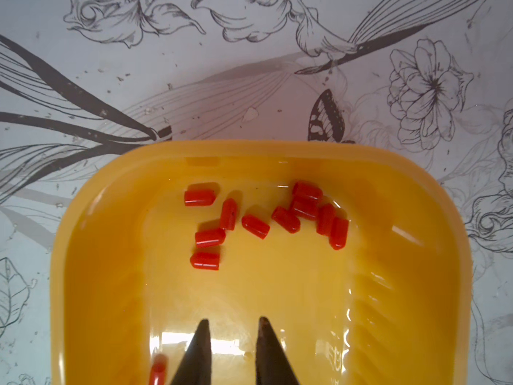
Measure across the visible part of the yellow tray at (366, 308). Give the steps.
Actual size: about 16.4 cm
Edge pixels: (50, 279), (471, 279)
Apparent size = 471 - 50 = 421 px
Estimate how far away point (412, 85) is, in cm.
15.8
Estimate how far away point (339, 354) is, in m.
0.165
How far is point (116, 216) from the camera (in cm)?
11.7
